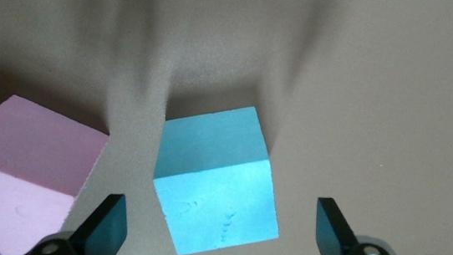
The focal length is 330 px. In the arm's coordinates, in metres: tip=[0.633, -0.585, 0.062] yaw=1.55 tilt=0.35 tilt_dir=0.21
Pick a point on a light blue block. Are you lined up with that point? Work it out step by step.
Light blue block: pixel (212, 171)
Where the gripper would land: (221, 200)
Gap right in the image ~ -0.003 m
Gap up in the image ~ 0.019 m
Image right, in the arm's axes = (cos(yaw), sin(yaw)) = (cos(1.55), sin(1.55)) = (0.021, 1.000)
Image up, in the arm's axes = (-sin(yaw), cos(yaw)) = (-1.000, 0.021)
Move = gap right * image right + gap up * image up = -0.003 * (0.021, 1.000) + 0.019 * (-1.000, 0.021) = (-0.019, -0.003) m
New position = tip + move = (0.633, -0.585) + (-0.019, -0.003) = (0.614, -0.588) m
Length of the move = sqrt((-0.019)**2 + (-0.003)**2) = 0.019 m
Lined up (within 0.02 m)? 0.019 < 0.02, so yes
